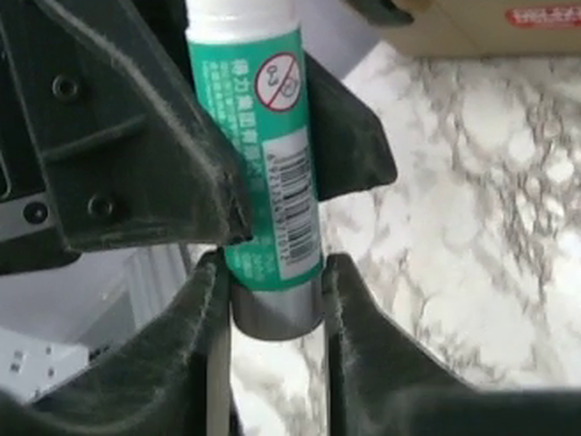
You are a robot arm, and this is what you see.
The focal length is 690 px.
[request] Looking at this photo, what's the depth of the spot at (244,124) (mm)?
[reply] Approximately 115 millimetres.
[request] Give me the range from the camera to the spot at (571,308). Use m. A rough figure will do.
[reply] That's 0.48 metres.
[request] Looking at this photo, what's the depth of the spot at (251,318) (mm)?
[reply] Maybe 133 millimetres.
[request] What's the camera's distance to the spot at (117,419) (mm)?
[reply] Roughly 68 millimetres from the viewpoint.
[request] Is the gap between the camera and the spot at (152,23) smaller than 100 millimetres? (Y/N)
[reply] N
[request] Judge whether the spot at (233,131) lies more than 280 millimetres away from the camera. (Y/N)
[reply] N
